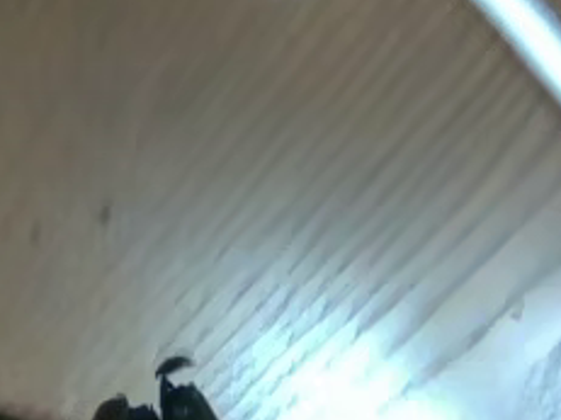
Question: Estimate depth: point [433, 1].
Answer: 19.9 centimetres

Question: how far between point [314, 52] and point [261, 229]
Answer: 4.8 centimetres

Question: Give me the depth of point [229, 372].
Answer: 22.4 centimetres

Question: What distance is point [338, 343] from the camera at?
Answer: 22.3 centimetres

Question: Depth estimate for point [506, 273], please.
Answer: 22.0 centimetres

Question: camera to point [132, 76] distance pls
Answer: 19.8 centimetres

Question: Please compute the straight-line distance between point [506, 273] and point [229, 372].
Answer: 7.8 centimetres

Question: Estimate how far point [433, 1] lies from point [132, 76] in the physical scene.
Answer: 7.6 centimetres

